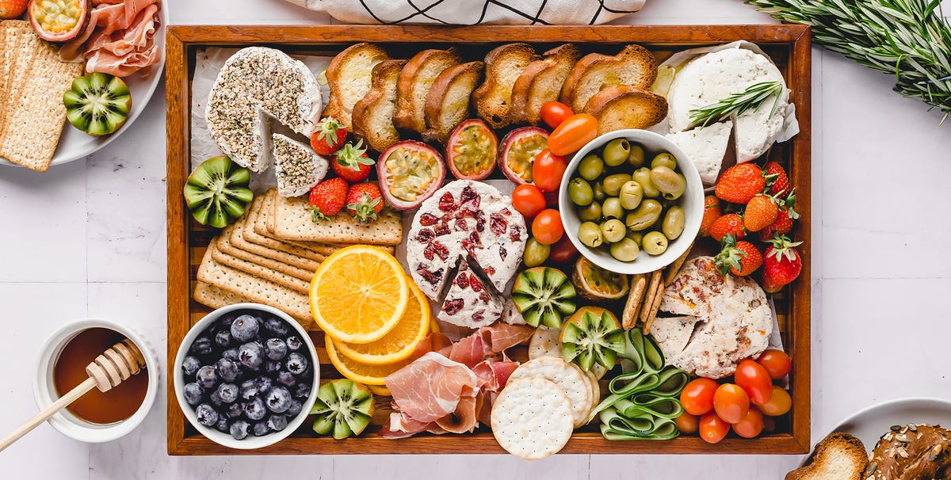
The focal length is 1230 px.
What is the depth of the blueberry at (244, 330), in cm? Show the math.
Endpoints: (230, 328), (259, 328)
Real size ≈ 2.2 cm
Size in the image = 259 - 230 = 29 px
Distance = focal length × real size / size in the image = 1230 × 2.2 / 29 = 93.3 cm
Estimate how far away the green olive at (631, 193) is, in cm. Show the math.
Endpoints: (631, 180), (631, 210)
Real size ≈ 2.2 cm
Size in the image = 210 - 180 = 30 px
Distance = focal length × real size / size in the image = 1230 × 2.2 / 30 = 90.2 cm
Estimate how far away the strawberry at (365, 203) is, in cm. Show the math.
Endpoints: (365, 182), (365, 224)
Real size ≈ 3.3 cm
Size in the image = 224 - 182 = 42 px
Distance = focal length × real size / size in the image = 1230 × 3.3 / 42 = 96.6 cm
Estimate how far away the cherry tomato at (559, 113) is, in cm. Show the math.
Endpoints: (543, 122), (566, 105)
Real size ≈ 2.2 cm
Size in the image = √((566 - 543)² + (122 - 105)²) = 29 px
Distance = focal length × real size / size in the image = 1230 × 2.2 / 29 = 93.3 cm
